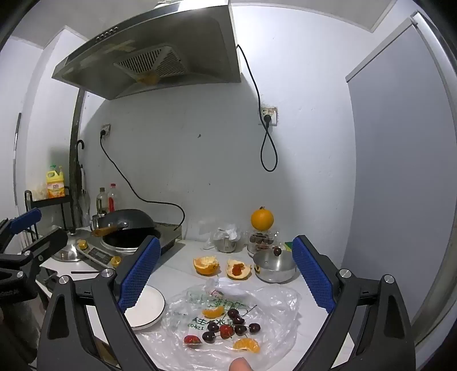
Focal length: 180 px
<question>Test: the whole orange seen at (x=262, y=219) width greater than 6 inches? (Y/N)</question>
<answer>N</answer>
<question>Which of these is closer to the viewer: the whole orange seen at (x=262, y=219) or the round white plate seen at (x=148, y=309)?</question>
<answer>the round white plate</answer>
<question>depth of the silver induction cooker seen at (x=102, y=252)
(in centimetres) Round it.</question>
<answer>48 centimetres</answer>
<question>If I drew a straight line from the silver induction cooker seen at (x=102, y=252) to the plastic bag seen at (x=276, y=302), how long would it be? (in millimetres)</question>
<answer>580 millimetres</answer>
